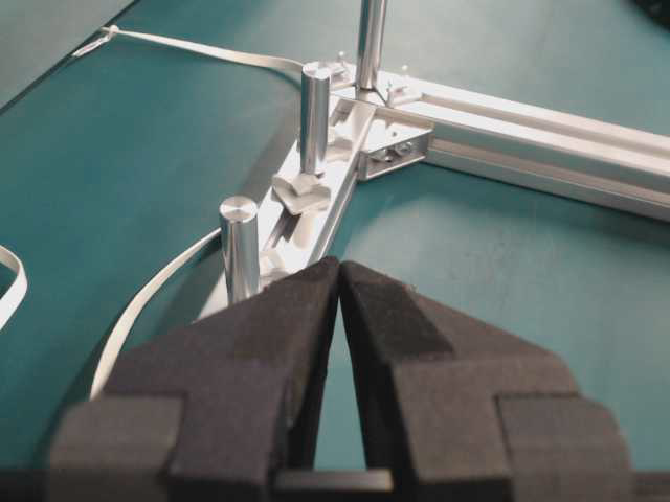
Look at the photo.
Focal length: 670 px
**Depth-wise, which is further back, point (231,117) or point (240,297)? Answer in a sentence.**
It would be point (231,117).

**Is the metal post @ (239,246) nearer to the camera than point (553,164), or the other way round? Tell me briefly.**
Should be the metal post @ (239,246).

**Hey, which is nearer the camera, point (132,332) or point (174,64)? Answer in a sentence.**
Point (132,332) is closest.

